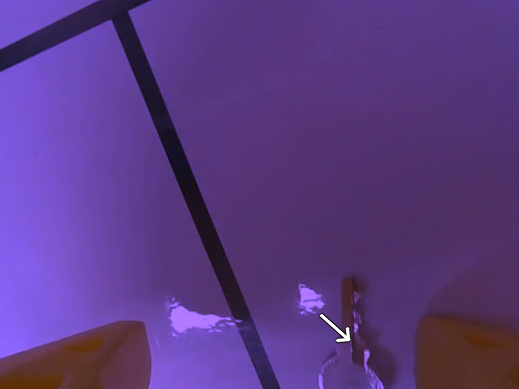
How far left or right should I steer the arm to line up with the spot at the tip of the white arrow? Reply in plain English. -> About 0.5 inches to the right.
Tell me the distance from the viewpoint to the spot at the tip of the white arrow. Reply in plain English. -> Estimated at 3.7 inches.
